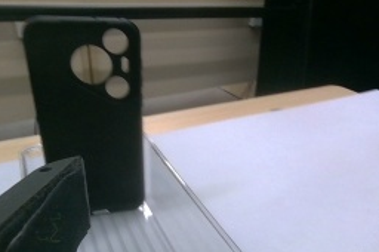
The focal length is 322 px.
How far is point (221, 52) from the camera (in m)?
1.814
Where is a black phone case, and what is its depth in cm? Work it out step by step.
Location: (88, 110)
Edge pixels: (36, 114), (141, 112)
Apparent span = √((141 - 36)² + (114 - 112)²) = 105 px
Actual span ≈ 7.8 cm
Depth = focal length × actual span / apparent span = 322 × 7.8 / 105 = 23.9 cm
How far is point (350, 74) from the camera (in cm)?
132.5
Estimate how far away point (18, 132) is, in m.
1.718
